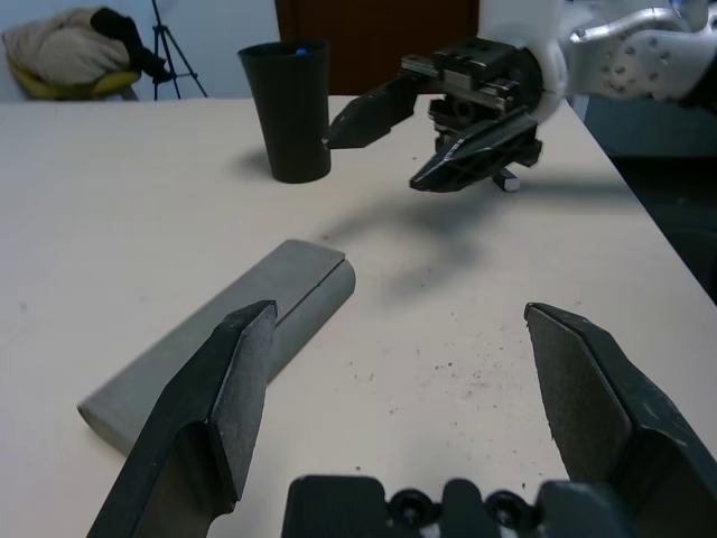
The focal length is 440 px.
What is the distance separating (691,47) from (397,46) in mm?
1297

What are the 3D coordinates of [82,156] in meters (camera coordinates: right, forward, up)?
(-0.339, 0.538, 0.138)

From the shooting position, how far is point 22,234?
379mm

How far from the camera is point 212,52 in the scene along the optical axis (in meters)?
2.129

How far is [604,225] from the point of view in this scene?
12.68 inches

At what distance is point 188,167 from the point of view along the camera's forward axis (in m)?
0.481

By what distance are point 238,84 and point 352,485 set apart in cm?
242.9

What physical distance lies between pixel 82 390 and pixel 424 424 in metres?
0.178

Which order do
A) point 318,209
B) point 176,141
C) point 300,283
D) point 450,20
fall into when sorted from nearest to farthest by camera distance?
point 300,283, point 318,209, point 176,141, point 450,20

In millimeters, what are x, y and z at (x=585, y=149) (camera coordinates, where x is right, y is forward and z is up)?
(228, 440, 120)

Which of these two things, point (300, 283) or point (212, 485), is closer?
point (212, 485)

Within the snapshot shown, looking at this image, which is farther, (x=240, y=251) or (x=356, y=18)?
(x=356, y=18)

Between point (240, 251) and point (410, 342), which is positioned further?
point (240, 251)

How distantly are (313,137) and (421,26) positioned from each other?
1.174 metres

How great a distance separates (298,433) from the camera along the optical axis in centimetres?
20.0

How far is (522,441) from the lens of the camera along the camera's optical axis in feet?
0.617

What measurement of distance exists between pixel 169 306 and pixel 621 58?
0.320 m

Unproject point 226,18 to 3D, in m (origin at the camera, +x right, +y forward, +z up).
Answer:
(-0.608, 2.029, 1.160)

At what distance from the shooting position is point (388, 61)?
1.446m

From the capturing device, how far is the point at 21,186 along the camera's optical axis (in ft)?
1.542

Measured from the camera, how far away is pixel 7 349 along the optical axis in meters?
0.261

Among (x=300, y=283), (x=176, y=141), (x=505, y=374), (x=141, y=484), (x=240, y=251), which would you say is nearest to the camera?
(x=141, y=484)

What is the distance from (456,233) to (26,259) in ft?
1.106
